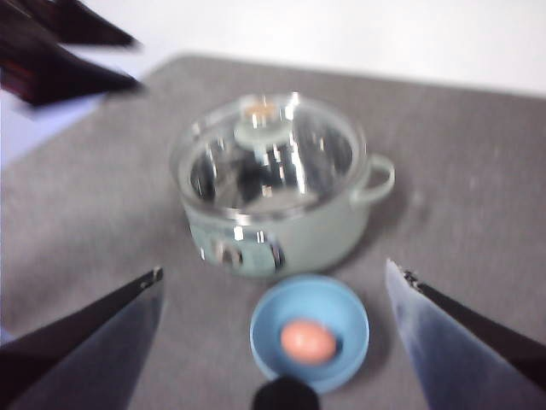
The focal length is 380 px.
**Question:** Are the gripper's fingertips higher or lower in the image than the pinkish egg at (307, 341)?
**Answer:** higher

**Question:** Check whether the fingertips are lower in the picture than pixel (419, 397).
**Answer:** no

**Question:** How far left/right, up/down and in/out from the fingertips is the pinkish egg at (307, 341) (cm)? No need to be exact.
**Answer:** 3 right, 20 down, 20 forward

